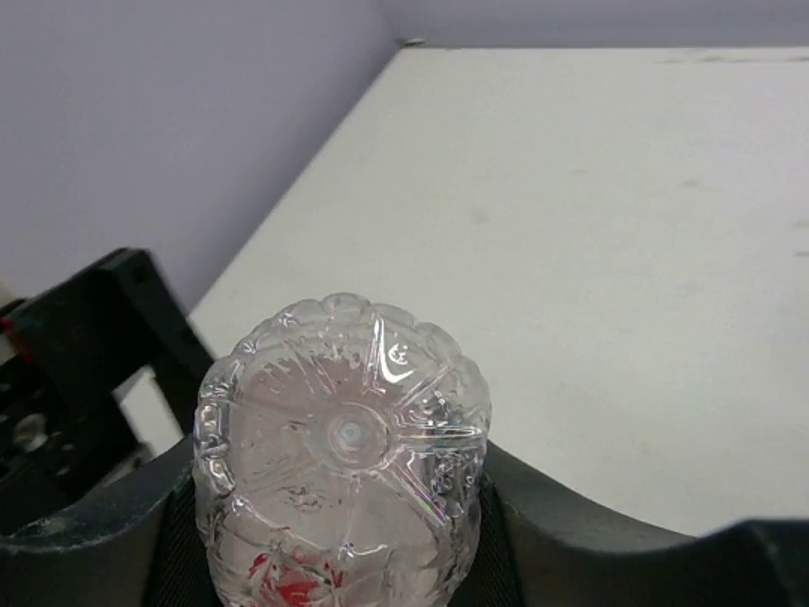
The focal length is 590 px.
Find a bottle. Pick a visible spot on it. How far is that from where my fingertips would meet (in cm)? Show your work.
Where the fingertips would meet: at (335, 405), depth ≈ 14.9 cm
Bottle: at (340, 429), depth ≈ 10.1 cm
Ahead = object depth − fingertip depth = 10.1 − 14.9 = -4.8 cm
Right of the fingertips ≈ 0.1 cm
Down from the fingertips ≈ -0.2 cm
Straight-line distance = √(ahead² + right² + down²) = √((-4.8)² + 0.1² + (-0.2)²) = 4.8 cm
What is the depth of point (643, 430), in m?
0.403
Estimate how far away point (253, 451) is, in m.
0.101
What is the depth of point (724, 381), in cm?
39.3
